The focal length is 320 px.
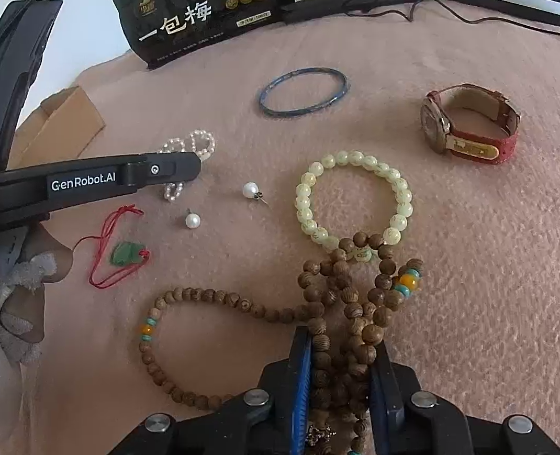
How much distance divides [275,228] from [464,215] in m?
0.09

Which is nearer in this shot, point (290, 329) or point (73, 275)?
point (290, 329)

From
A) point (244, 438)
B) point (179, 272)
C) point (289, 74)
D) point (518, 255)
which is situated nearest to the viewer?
point (244, 438)

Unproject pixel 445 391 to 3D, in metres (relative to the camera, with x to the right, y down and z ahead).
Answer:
(0.058, 0.059, 0.094)

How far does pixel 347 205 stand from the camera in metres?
0.15

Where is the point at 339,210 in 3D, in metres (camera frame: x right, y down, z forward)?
(0.029, -0.009, 0.155)

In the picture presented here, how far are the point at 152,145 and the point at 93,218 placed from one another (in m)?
0.08

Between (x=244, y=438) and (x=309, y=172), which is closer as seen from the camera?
(x=244, y=438)

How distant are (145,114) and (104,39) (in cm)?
56.8

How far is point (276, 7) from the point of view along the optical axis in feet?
1.16

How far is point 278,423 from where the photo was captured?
68 millimetres

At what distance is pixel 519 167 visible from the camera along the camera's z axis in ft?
0.45

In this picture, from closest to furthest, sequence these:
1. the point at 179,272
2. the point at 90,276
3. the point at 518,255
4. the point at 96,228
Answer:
1. the point at 518,255
2. the point at 179,272
3. the point at 90,276
4. the point at 96,228

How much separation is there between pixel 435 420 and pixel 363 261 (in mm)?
81

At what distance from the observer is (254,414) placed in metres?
0.07

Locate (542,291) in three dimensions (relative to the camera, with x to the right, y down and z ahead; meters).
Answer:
(0.108, 0.025, 0.099)

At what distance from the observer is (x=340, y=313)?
12.0 cm

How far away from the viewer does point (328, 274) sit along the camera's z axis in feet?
0.43

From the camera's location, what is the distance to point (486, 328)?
0.332 ft

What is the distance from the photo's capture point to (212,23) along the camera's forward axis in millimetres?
368

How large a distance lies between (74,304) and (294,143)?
18.1 centimetres

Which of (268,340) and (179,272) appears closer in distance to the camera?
(268,340)
